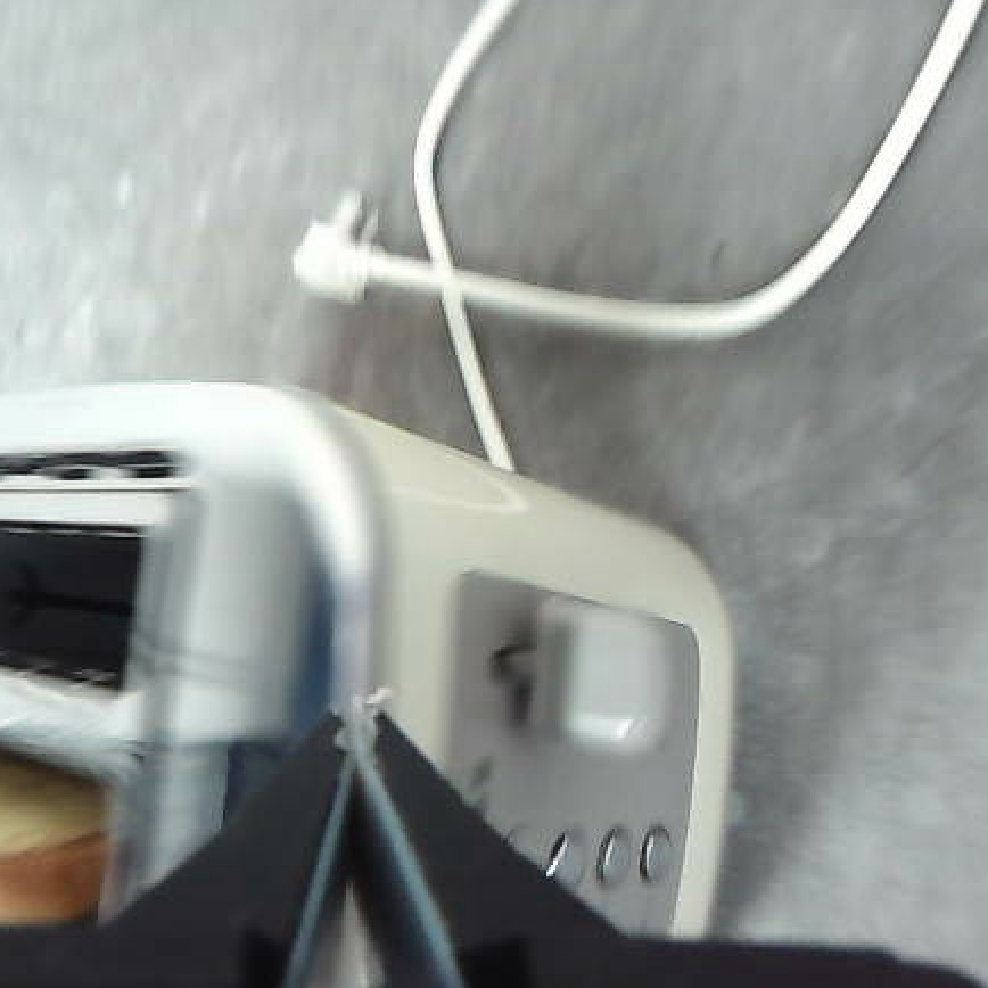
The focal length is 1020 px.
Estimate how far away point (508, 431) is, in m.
0.393
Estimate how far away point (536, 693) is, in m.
0.208
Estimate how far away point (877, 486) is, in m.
0.297
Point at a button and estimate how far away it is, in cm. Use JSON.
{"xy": [615, 854], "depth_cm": 24.3}
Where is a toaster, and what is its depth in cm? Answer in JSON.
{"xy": [210, 618], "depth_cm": 20.1}
